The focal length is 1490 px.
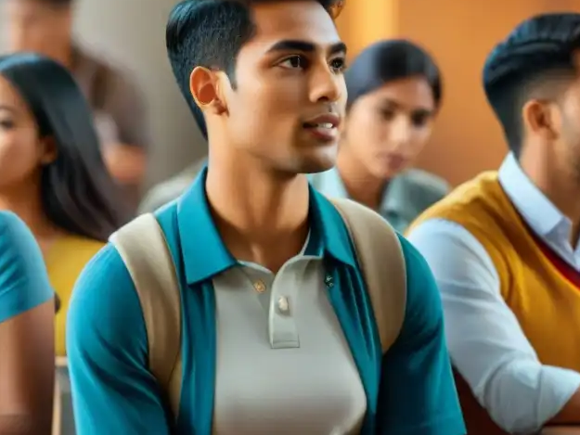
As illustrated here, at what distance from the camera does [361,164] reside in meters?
3.95

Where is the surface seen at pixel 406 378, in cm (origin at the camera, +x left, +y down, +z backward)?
(-16, 23, -208)

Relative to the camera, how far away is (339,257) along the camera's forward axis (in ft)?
6.71

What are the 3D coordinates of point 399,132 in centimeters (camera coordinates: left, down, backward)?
(-28, -22, -386)

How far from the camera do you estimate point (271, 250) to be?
2.05m

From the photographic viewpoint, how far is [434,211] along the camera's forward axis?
2.62m

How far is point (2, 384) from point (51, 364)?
3.4 inches

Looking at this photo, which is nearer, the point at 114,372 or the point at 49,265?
the point at 114,372

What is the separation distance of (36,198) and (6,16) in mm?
2625

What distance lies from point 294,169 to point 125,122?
3667 millimetres

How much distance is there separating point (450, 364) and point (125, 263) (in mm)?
572

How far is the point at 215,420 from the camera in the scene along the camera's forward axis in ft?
6.40

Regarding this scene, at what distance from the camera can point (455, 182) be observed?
6377 millimetres

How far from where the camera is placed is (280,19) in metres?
2.00

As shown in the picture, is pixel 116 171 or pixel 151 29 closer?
pixel 116 171

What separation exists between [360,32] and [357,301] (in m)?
4.59

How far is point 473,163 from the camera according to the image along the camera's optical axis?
630 centimetres

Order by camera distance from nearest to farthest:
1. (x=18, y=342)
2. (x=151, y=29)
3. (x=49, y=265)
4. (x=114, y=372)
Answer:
1. (x=114, y=372)
2. (x=18, y=342)
3. (x=49, y=265)
4. (x=151, y=29)

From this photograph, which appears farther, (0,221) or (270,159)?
(0,221)

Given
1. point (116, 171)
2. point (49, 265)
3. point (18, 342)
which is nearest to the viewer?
point (18, 342)

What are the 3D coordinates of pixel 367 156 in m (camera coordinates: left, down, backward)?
(-0.20, -0.16, -3.91)

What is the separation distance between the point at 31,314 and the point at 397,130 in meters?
1.72

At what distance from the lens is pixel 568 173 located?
265cm
